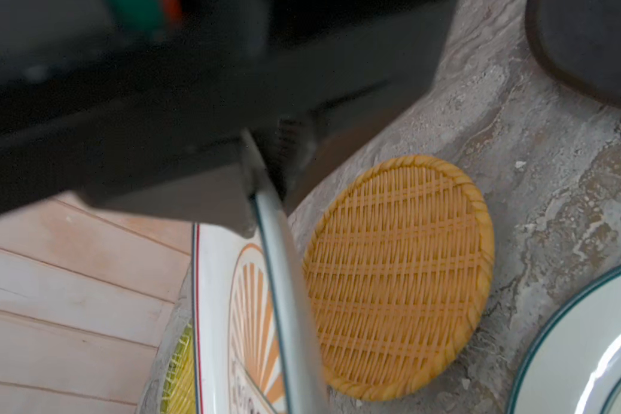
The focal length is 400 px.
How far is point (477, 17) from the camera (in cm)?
35.1
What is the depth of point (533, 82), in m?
0.29
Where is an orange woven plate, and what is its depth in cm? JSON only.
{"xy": [401, 251], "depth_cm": 31.0}
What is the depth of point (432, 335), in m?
0.26
